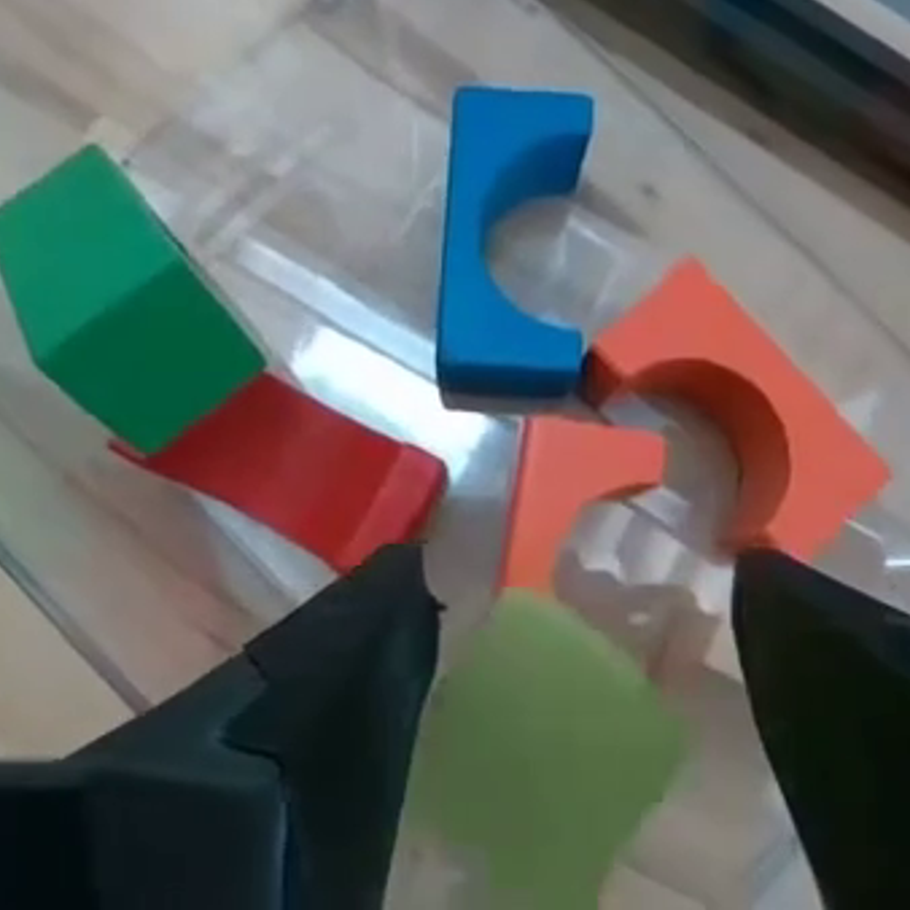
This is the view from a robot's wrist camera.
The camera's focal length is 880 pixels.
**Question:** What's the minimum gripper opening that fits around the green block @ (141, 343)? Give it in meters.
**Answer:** 0.031 meters.

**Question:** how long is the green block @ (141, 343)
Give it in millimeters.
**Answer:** 56 millimeters.

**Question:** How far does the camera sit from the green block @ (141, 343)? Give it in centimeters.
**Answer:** 15.4 centimeters.

